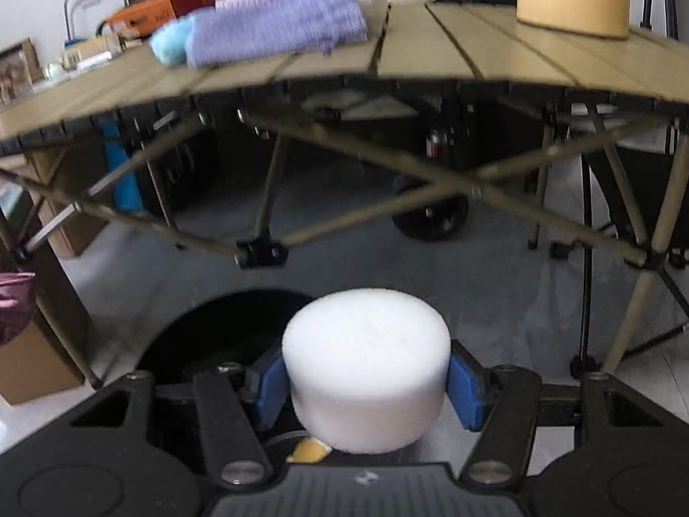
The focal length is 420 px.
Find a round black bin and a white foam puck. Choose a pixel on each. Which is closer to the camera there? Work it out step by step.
Round black bin: pixel (233, 327), depth ≈ 43.5 cm
White foam puck: pixel (366, 355), depth ≈ 11.5 cm
Comparison: 11.5 < 43.5
Closer: white foam puck
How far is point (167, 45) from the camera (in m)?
0.317
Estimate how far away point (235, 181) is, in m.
1.241
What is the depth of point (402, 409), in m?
0.111
